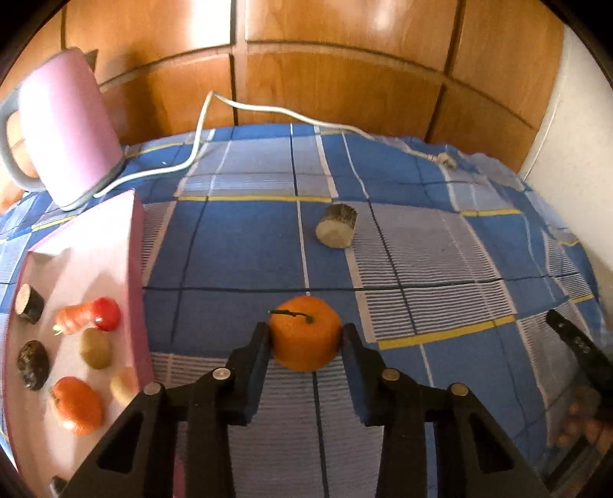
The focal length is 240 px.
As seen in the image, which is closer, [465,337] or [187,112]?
[465,337]

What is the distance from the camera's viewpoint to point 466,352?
14.4 centimetres

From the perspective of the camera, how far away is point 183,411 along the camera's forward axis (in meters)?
0.06

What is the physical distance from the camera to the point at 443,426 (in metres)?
0.05

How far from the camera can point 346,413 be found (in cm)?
11.8

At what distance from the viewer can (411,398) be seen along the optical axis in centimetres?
6.0

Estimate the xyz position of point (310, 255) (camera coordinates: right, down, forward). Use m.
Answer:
(0.005, -0.009, 0.193)

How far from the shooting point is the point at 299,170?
26.9 cm

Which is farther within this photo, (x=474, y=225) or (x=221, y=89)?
(x=221, y=89)

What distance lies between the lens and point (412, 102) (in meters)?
0.34

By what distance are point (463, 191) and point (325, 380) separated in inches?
11.87

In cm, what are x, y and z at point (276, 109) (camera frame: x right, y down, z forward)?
(-4.4, -24.3, 30.3)

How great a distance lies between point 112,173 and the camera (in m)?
0.24

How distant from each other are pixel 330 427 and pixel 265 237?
154 mm

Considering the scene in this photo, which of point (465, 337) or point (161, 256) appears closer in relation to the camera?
point (465, 337)

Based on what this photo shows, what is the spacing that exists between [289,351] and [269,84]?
15.98 inches

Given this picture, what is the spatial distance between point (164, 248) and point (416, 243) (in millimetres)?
235

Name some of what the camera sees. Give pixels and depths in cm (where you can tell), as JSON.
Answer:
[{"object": "blue checked cloth", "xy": [422, 268], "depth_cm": 19.4}, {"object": "orange", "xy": [305, 332], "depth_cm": 11.2}, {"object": "pink kettle", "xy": [65, 126]}, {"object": "pink tray", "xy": [134, 245], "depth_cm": 15.5}]
